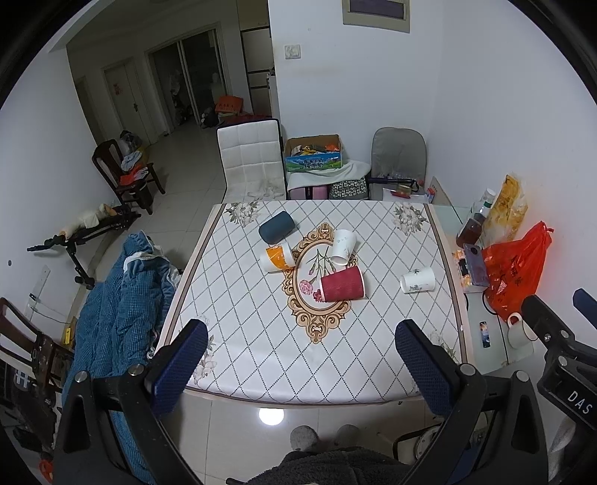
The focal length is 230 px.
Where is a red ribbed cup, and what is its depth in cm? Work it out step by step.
Location: (343, 284)
Opposite edges: (322, 293), (363, 280)
Span in the image = √((363 - 322)² + (293 - 280)²) = 43 px
Real span ≈ 10.5 cm
Depth = focal length · real span / span in the image = 230 · 10.5 / 43 = 56.2 cm
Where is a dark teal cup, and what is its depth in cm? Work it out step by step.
Location: (277, 225)
Opposite edges: (262, 239), (292, 218)
Span in the image = √((292 - 262)² + (239 - 218)²) = 37 px
Real span ≈ 11.6 cm
Depth = focal length · real span / span in the image = 230 · 11.6 / 37 = 72.1 cm
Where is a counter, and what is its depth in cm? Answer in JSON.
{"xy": [261, 366], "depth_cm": 50.1}
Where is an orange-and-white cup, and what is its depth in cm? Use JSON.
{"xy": [277, 257], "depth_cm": 62.3}
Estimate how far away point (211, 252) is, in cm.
73.9
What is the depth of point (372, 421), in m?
0.91
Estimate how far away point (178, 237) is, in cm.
183.7
